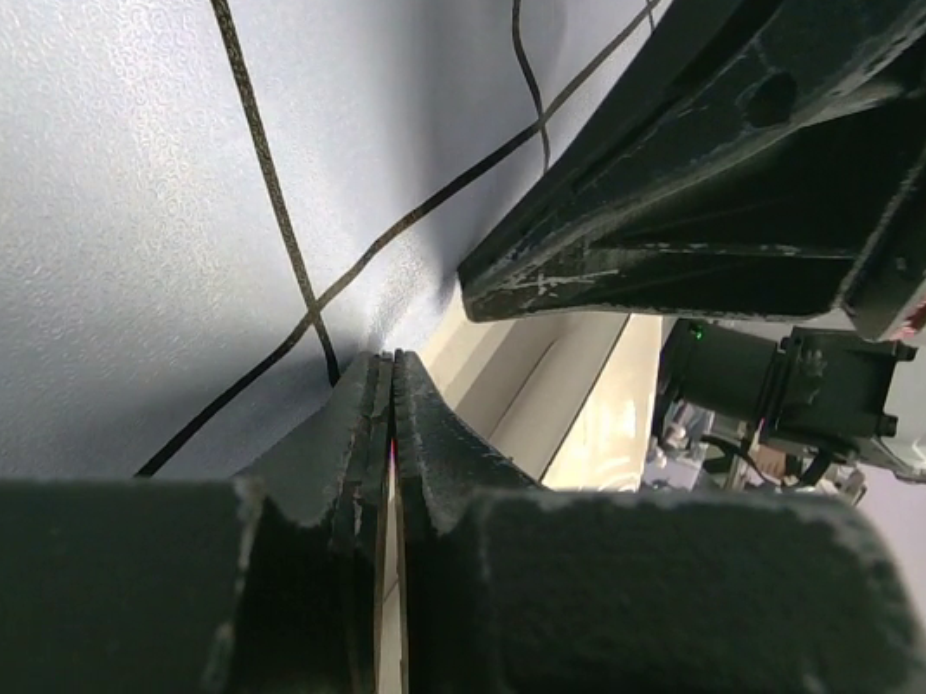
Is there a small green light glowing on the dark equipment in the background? Yes
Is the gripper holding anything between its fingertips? No, nothing visible
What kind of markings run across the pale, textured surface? Dark crossing lines
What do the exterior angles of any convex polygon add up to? The exterior angles of any convex polygon, one at each vertex, add up to 360 degrees.
Which side would I find the spot @ [44, 175] on relative to my fingers, left or right? left
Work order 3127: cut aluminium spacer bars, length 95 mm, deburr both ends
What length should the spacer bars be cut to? 95 mm
